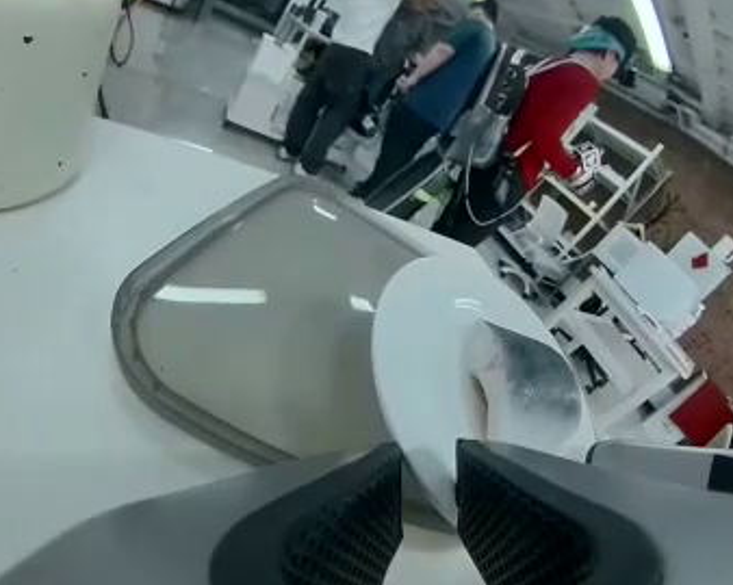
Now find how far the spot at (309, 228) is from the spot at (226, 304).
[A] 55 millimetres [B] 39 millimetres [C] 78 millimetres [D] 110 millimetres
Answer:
D
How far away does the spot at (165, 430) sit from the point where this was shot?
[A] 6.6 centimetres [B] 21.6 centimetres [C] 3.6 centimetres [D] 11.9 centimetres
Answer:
D
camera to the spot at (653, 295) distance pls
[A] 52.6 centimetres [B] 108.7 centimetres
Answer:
B
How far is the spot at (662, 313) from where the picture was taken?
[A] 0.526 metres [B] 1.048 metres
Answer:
B
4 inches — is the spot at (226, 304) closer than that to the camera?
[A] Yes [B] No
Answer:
B
